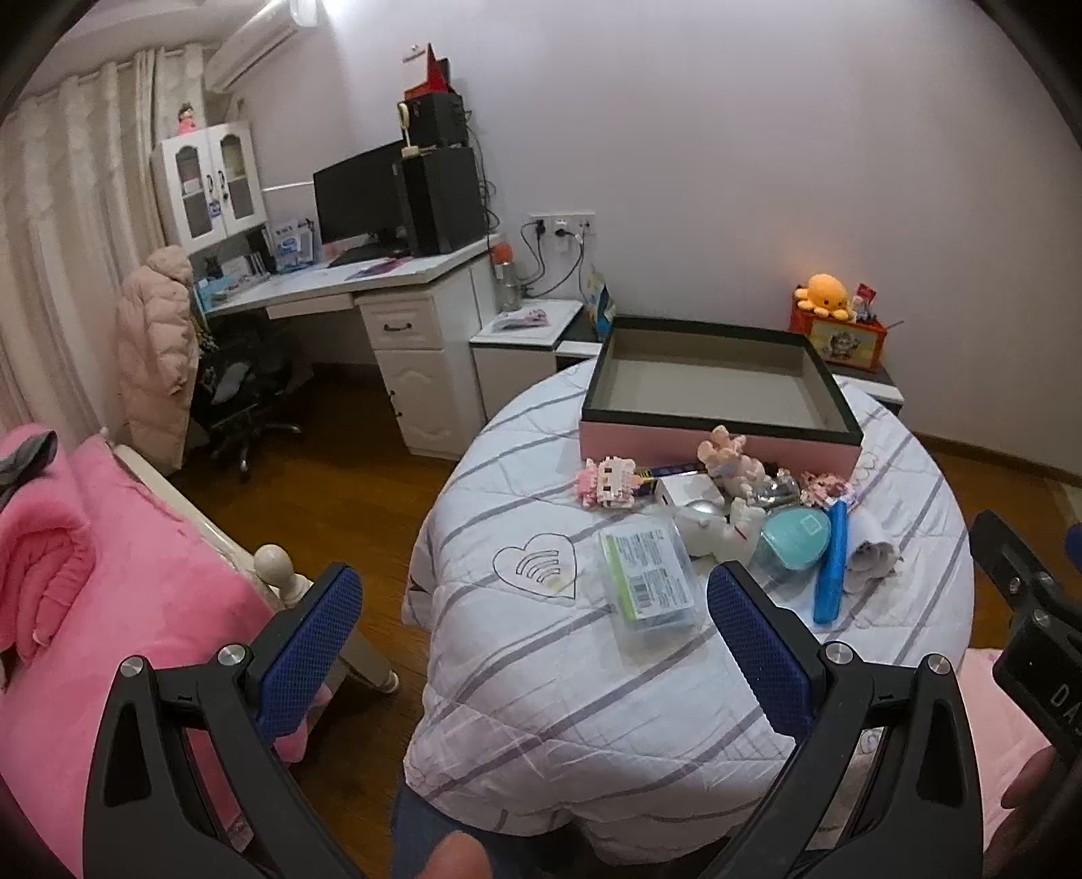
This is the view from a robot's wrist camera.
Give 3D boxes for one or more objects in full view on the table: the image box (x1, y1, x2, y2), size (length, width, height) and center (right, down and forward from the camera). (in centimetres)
1. blue cylindrical tube: [814, 500, 847, 624]; [9.8, 2.3, 2.8]; [22.5, 9.4, 25.5] cm
2. teal round container: [753, 506, 830, 581]; [6.5, 5.1, 2.6]; [20.2, 8.0, 27.9] cm

